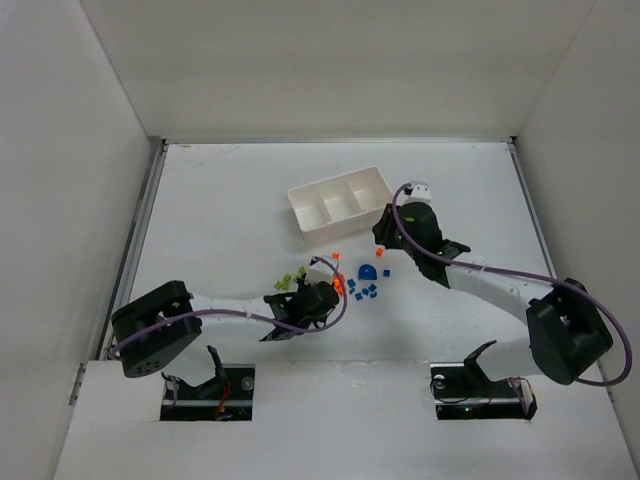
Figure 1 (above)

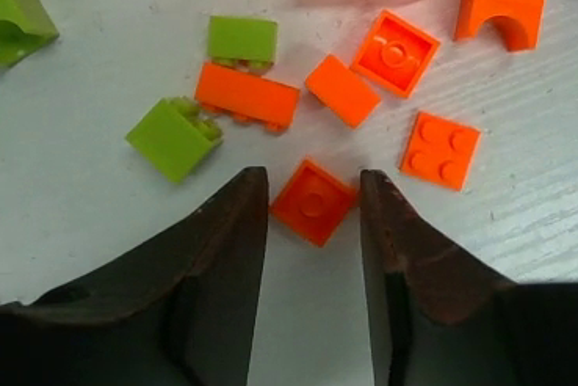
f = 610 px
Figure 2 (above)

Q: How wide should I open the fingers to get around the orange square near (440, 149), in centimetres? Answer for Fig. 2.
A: 1.7cm
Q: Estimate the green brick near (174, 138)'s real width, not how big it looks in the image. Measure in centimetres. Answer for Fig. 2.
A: 1.7cm
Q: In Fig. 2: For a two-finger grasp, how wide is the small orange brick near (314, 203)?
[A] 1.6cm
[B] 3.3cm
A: [A]
